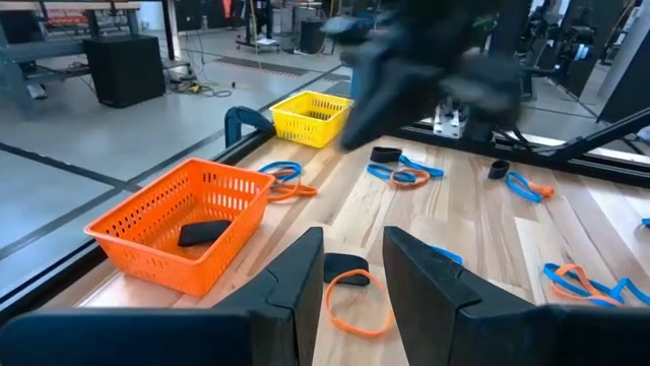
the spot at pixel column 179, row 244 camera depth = 0.333 m
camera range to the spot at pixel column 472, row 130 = 0.630 m
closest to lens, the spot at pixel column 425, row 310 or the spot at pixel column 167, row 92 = The spot at pixel column 425, row 310
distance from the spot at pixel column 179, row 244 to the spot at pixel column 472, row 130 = 0.549 m
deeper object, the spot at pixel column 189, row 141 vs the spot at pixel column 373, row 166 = The spot at pixel column 189, row 141
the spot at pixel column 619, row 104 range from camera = 3.146 m
